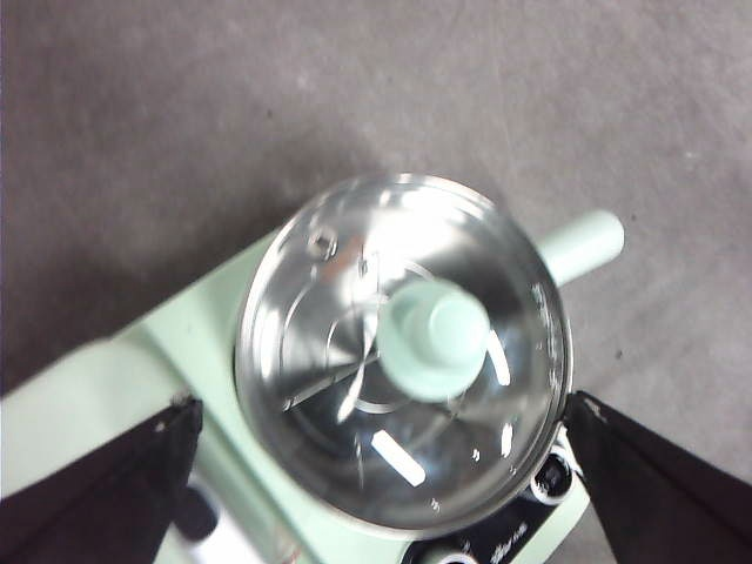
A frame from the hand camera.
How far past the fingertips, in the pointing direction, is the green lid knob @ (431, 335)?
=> 7.5 cm.
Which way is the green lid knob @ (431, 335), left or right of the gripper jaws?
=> Right.
